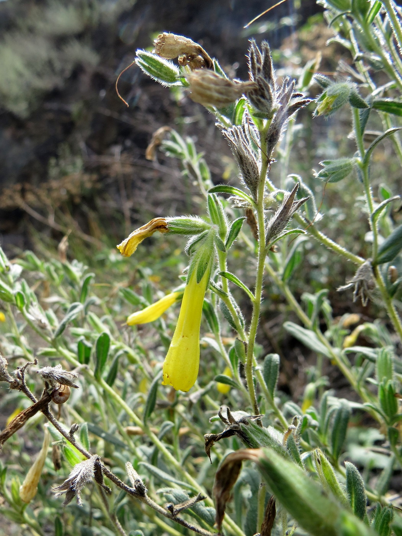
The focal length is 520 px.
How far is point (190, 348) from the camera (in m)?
0.10
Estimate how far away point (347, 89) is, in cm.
11.0
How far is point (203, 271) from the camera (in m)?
0.10
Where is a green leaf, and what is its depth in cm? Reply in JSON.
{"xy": [340, 428], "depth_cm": 13.6}
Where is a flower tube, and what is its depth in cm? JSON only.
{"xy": [186, 337], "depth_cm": 10.2}
